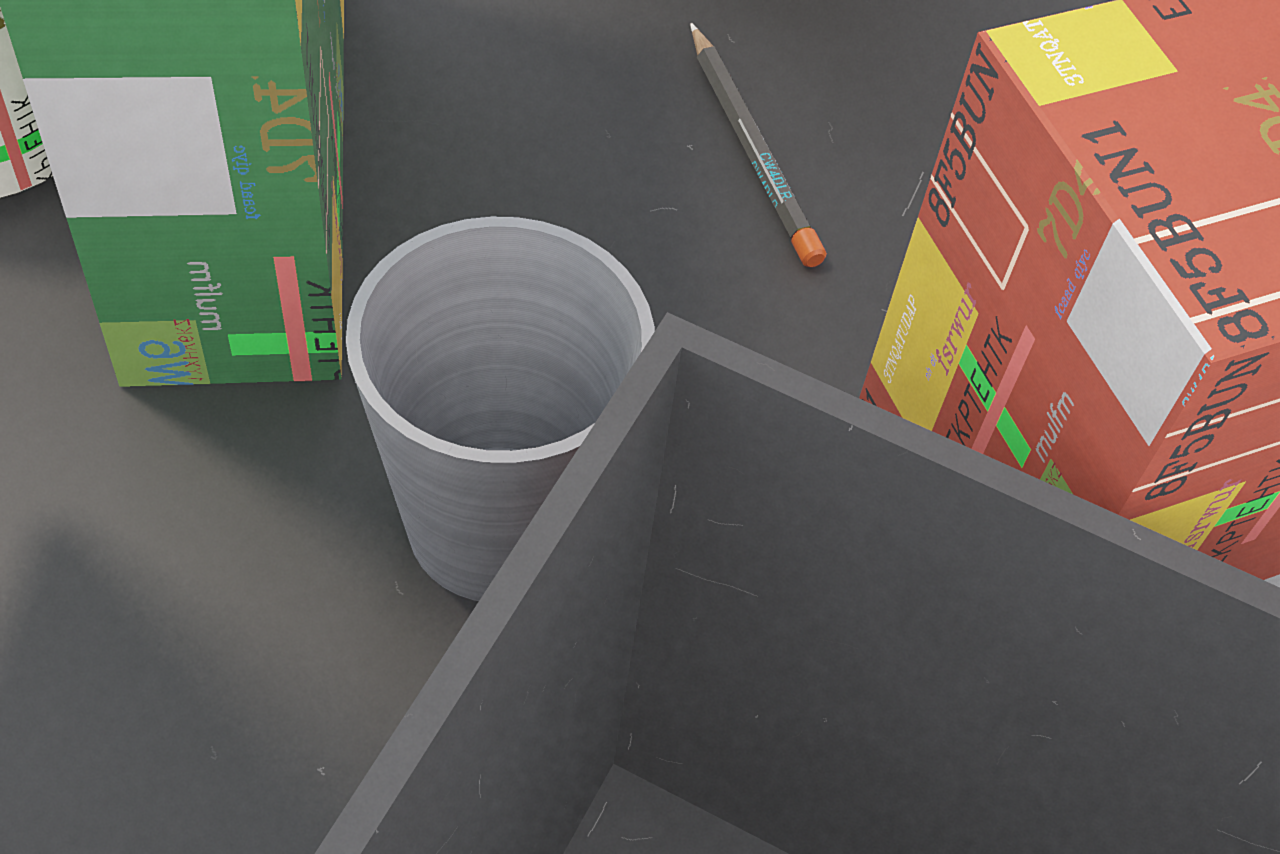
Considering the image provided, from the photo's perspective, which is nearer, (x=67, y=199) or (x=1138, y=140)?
(x=1138, y=140)

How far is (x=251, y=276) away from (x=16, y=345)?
8.5 cm

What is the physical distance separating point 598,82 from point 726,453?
11.03 inches

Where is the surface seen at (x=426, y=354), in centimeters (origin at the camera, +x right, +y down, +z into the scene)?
(-5.2, -1.8, 40.7)

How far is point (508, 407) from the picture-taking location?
17.05 inches

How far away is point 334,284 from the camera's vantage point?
0.441 m

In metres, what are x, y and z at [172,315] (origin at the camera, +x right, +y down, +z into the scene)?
(-0.120, -0.029, 0.427)

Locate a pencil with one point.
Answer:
(759, 153)

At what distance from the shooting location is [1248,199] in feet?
0.798

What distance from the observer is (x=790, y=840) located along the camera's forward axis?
0.383 m

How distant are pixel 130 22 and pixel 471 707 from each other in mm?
187

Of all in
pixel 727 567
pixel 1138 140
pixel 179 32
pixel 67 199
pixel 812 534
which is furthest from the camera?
pixel 67 199

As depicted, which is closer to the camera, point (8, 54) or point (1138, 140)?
point (1138, 140)

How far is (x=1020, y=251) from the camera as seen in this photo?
0.873ft

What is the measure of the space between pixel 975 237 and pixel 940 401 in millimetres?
40

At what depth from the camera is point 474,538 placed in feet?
1.270

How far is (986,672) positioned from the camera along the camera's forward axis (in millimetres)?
289

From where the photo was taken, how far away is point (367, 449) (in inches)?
17.56
